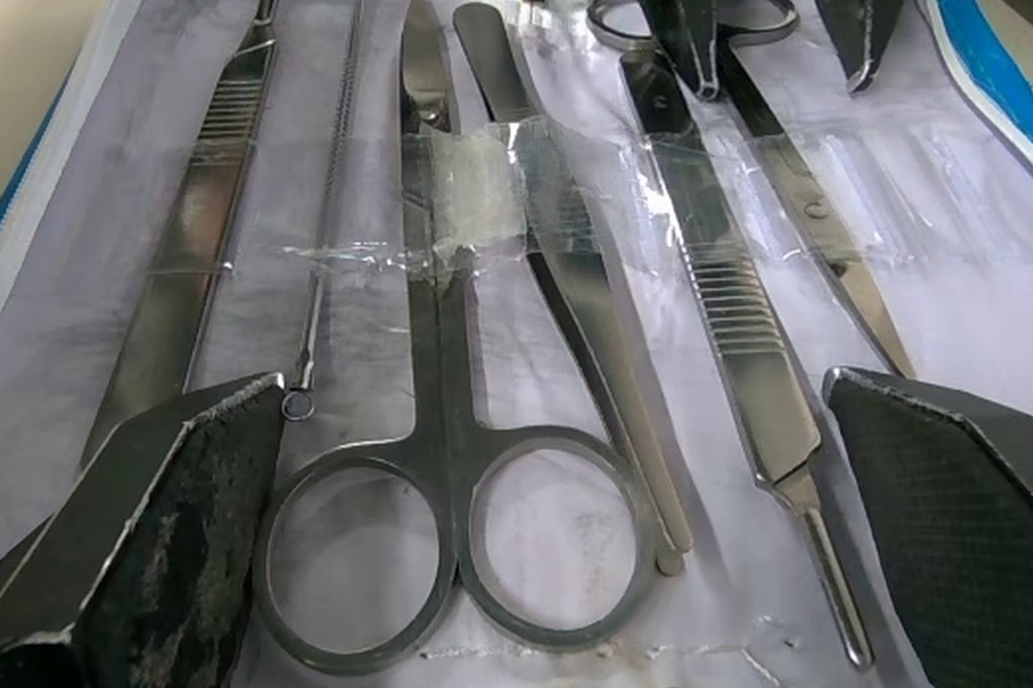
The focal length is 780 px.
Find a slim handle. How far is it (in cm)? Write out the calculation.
Location: (833, 577)
Edge pixels: (808, 508), (865, 669)
Apparent size = sqrt((865 - 808)^2 + (669 - 508)^2) = 171 px
Actual size: about 1.8 cm
Depth = focal length * actual size / apparent size = 780 * 1.8 / 171 = 8.2 cm
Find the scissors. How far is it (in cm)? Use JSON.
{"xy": [449, 456], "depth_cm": 9.7}
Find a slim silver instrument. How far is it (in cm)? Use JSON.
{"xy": [171, 313], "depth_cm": 11.2}
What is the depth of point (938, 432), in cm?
7.5
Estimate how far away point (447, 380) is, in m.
0.105
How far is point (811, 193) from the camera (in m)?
0.128
